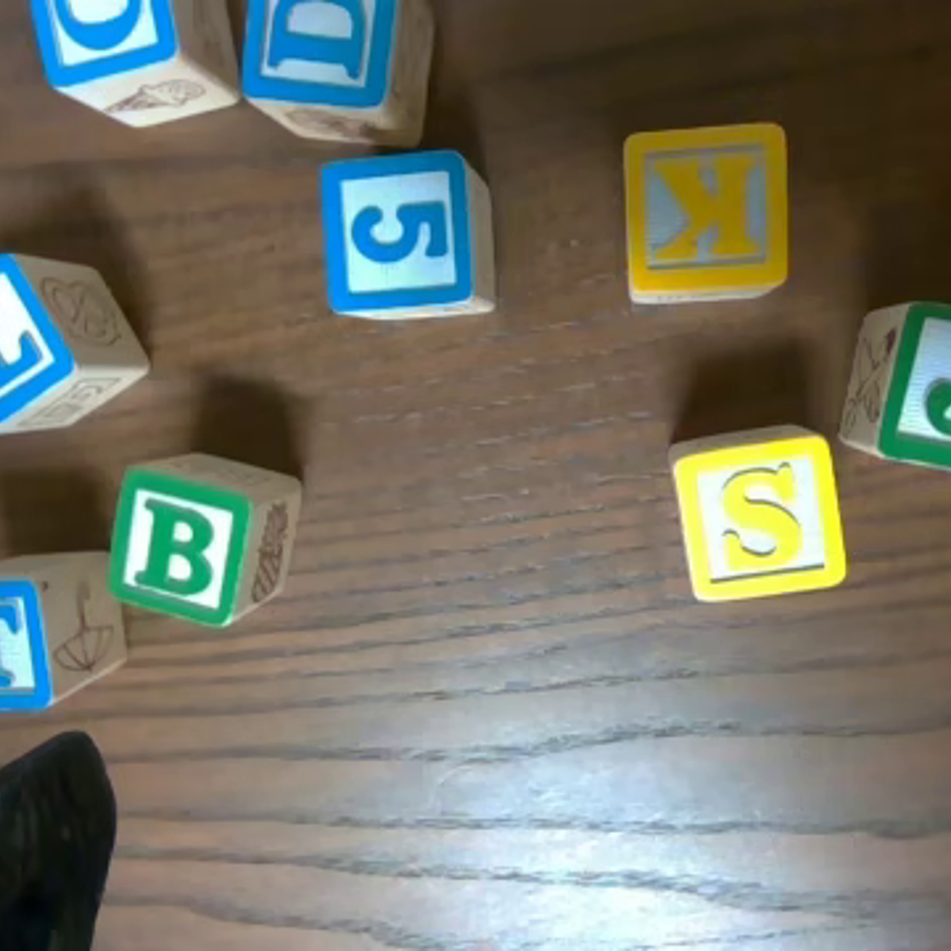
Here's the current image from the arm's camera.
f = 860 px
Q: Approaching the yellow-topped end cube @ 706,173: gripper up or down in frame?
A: up
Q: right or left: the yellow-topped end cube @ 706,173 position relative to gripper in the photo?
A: right
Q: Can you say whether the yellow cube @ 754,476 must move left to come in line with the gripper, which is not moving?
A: yes
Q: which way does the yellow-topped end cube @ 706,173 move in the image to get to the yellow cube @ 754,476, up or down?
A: down
